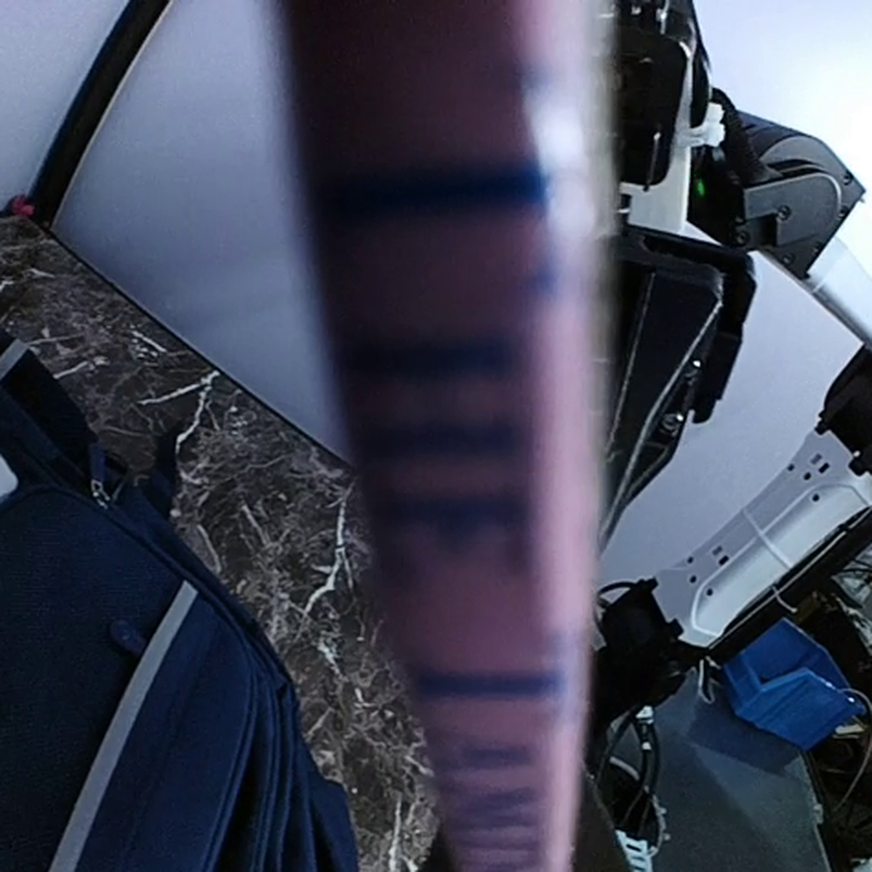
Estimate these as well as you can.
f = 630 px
Which way should the camera turn, left or right, for the bag at (119, 733) to leave the frame before whatever is at the centre of the current view does?

right

Should a rope on the zip slider at (99, 462) be pulled leftwards to centre it in the frame?

no

